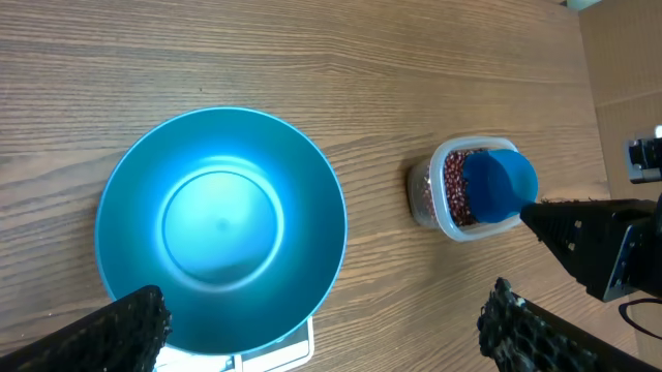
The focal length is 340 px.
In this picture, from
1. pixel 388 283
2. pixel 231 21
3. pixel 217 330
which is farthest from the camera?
pixel 388 283

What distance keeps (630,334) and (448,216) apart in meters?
0.65

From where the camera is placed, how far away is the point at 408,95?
1.492 feet

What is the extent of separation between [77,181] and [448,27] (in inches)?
20.15

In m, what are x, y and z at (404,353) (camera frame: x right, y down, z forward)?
(0.089, 0.205, 0.410)

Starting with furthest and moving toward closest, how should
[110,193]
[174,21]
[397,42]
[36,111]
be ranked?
[397,42], [174,21], [36,111], [110,193]

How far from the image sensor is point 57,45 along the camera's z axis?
0.892 ft

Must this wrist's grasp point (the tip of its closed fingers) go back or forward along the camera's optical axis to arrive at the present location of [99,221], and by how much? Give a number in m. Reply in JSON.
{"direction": "forward", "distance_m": 0.094}

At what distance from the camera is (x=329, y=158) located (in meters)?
0.39

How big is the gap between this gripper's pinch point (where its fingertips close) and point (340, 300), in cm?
29.5

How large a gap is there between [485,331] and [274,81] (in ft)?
1.06

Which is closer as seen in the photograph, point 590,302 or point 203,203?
point 203,203

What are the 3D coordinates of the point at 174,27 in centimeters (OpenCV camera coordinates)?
(-15.0, -15.2, 31.7)

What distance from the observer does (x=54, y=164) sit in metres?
0.26

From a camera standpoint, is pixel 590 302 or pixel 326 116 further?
pixel 590 302

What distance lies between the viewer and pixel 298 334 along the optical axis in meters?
0.33

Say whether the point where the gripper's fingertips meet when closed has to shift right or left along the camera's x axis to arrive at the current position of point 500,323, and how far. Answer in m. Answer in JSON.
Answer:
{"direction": "right", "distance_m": 0.047}

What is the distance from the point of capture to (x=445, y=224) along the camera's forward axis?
36.9 cm

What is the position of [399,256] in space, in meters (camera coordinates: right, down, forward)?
(0.085, 0.088, 0.421)

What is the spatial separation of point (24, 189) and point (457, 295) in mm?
483

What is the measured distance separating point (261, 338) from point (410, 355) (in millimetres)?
255

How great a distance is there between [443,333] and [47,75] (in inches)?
19.84

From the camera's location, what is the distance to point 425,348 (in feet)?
1.40

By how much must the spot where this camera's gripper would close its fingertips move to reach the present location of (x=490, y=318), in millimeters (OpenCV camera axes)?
(47, 5, 2)

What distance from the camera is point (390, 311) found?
40.6 centimetres

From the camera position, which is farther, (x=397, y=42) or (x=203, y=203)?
(x=397, y=42)

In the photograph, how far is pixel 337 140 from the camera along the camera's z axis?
1.289 feet
